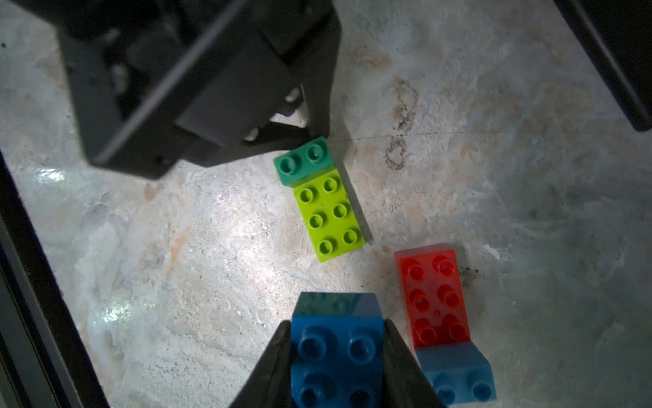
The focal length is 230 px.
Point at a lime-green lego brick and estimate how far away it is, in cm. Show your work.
Position in the image: (329, 213)
Endpoints: (304, 222), (350, 205)
Apparent size = sqrt((350 - 304)^2 + (222 - 205)^2) = 49 px
True size: about 2.9 cm
Depth = focal length * true size / apparent size = 230 * 2.9 / 49 = 13.6 cm
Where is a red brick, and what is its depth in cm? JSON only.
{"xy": [434, 296], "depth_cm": 13.1}
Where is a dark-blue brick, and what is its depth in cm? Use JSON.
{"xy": [337, 349], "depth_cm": 7.8}
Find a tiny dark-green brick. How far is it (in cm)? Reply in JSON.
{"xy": [303, 160], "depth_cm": 12.7}
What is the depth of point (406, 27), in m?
0.143
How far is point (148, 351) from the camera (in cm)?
16.2
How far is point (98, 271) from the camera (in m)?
0.164
